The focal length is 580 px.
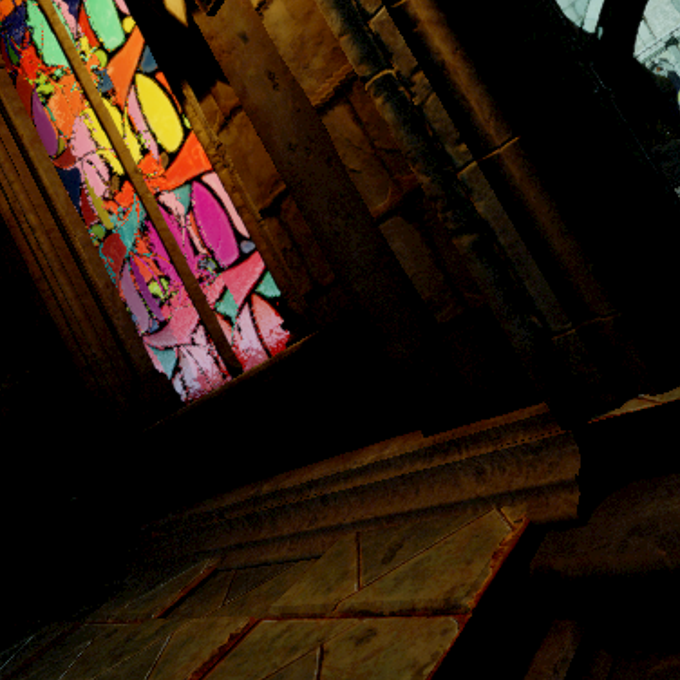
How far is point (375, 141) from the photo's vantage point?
1601mm

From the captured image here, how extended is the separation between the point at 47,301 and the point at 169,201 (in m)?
13.7

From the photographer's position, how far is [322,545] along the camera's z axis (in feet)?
6.93

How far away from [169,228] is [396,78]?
1984mm

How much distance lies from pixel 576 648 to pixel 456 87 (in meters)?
1.30

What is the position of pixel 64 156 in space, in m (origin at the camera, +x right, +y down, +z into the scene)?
(-1.90, -1.29, 3.88)

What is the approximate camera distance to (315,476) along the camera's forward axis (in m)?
2.31

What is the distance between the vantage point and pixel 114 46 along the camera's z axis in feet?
26.3

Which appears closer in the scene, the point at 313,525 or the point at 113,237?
the point at 313,525

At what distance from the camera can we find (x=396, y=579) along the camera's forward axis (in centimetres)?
154

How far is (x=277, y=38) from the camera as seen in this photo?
1.68 metres

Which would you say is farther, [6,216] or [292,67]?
[6,216]

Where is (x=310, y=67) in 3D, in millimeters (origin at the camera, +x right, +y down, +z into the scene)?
(-91, -832, 1650)

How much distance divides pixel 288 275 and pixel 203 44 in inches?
36.6

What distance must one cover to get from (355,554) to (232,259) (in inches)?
179

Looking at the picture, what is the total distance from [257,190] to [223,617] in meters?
1.42

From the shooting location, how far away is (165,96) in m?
6.11

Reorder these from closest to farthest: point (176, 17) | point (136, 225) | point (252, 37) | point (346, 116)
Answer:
point (346, 116)
point (252, 37)
point (176, 17)
point (136, 225)

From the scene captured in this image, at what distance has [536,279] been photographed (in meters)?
1.44

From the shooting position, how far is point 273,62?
173cm

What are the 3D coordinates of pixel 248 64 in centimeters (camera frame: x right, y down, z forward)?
(-30, -92, 180)

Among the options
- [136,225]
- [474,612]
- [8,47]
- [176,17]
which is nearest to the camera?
[474,612]

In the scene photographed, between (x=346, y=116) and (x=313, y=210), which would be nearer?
(x=346, y=116)
